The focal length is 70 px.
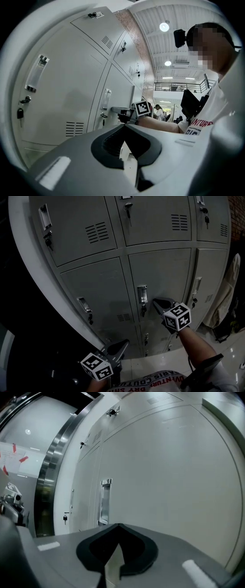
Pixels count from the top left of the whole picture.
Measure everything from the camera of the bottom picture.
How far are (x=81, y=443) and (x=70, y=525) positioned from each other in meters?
0.528

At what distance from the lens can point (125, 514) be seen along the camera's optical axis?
4.13 inches

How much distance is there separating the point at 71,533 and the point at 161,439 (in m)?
0.506

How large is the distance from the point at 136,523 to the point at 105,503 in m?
0.076

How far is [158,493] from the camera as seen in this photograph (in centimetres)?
8.0

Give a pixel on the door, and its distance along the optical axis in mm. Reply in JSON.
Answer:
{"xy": [169, 467], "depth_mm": 76}

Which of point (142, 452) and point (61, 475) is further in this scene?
point (61, 475)

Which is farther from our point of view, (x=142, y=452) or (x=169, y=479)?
(x=142, y=452)

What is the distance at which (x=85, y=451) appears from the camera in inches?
12.98

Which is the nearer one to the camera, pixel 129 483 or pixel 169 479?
pixel 169 479

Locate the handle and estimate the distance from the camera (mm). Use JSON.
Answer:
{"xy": [104, 501], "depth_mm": 143}

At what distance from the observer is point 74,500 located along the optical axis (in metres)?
0.292

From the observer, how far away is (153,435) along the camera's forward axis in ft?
0.310

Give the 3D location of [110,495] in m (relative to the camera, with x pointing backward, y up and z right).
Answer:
(-0.133, -0.012, -0.024)

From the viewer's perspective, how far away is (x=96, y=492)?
0.169 m

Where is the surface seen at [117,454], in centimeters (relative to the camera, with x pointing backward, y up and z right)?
(-14.3, 8.2, -1.0)

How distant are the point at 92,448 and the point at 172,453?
31.8 cm

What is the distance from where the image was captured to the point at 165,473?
7.8 cm

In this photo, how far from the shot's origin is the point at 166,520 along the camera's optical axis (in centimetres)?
6.8
